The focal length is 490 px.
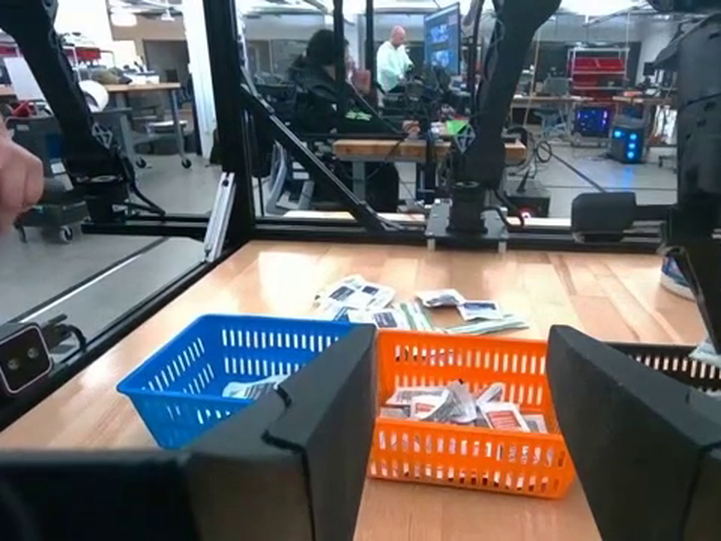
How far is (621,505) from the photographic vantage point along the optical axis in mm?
72

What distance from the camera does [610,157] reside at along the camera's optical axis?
3900 mm

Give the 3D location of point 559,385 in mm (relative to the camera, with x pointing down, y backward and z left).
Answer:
(23, -94, -40)

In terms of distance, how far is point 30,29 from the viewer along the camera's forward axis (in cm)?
68.0

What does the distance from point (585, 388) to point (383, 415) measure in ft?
0.94

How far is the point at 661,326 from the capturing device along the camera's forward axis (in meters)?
0.49

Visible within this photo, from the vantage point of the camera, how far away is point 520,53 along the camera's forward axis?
56.0 centimetres

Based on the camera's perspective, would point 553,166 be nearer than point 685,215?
No

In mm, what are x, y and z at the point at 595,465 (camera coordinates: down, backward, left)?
(33, -80, -40)

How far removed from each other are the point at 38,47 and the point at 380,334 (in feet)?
2.13

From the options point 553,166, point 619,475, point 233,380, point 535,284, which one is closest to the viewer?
point 619,475

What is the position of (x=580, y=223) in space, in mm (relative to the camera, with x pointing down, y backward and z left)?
(-30, -302, -141)

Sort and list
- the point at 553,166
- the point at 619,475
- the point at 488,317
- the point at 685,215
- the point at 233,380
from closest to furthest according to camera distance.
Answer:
1. the point at 619,475
2. the point at 685,215
3. the point at 233,380
4. the point at 488,317
5. the point at 553,166

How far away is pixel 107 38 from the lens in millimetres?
4299

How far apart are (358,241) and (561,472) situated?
53.4 cm

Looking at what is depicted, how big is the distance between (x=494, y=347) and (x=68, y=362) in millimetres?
373

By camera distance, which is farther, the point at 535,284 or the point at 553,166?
the point at 553,166

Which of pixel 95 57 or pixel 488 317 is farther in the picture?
pixel 95 57

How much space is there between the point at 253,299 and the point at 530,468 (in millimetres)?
385

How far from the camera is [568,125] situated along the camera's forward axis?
392.5 cm

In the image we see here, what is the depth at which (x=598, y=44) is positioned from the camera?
152.52 inches

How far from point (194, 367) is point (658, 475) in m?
0.38

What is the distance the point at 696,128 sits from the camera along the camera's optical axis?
0.904 feet
